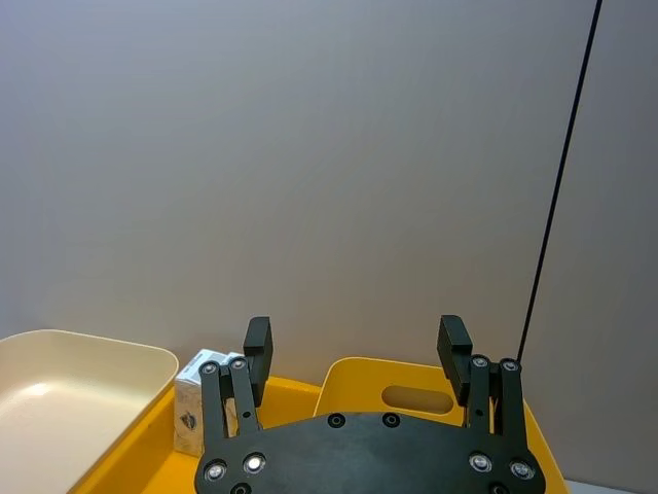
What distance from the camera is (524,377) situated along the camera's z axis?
0.434 m

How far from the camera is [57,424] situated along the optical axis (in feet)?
1.577

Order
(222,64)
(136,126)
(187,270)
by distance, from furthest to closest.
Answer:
(187,270), (136,126), (222,64)

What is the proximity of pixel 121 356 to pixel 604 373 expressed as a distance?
0.566 m

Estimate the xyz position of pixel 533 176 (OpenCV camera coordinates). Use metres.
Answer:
(0.189, -0.066, 0.375)

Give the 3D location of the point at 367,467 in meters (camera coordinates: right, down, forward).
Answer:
(0.010, 0.059, 0.107)

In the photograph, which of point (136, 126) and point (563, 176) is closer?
point (563, 176)

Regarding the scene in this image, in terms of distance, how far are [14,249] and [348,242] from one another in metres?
0.435

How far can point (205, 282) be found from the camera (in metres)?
0.476

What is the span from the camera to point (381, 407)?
0.466 m

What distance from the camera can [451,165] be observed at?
1.267 ft

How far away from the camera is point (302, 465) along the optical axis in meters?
0.108

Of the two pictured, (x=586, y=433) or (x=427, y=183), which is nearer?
(x=427, y=183)

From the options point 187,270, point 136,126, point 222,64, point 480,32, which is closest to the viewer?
point 480,32

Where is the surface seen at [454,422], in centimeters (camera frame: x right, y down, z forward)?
(14.0, 19.8, 45.4)

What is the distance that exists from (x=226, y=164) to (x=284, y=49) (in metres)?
0.128

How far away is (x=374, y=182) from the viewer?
405mm

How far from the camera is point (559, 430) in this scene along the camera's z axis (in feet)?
1.458

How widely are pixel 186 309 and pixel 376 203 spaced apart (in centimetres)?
26.6

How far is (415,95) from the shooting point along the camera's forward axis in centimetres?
37.4

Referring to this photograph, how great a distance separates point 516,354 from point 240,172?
0.353 meters

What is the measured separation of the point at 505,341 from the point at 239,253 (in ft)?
1.000

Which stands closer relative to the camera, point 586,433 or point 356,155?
point 356,155
